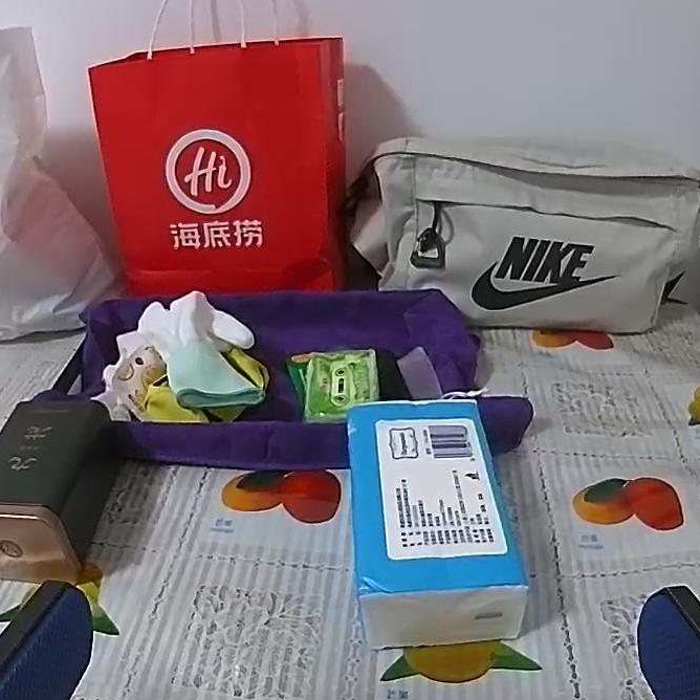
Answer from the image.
Q: In a smallest-to-largest lineup, would putting the grey Nike pouch after the blue tissue pack be a mistake?
A: No
Q: Would a line sliding down from the top of the photo reach the grey Nike pouch before the blue tissue pack?
A: Yes
Q: With col = 1 - int(2 * x / width), which index would the red paper bag at (222,146) get, column 1 or column 0?
A: Column 1
Q: Pushing a blind up over this picture from the bottom, which disappears first: the blue tissue pack or the grey Nike pouch?
A: The blue tissue pack
Q: If I'm setting the blue tissue pack down, will it need more room than the grey Nike pouch?
A: No
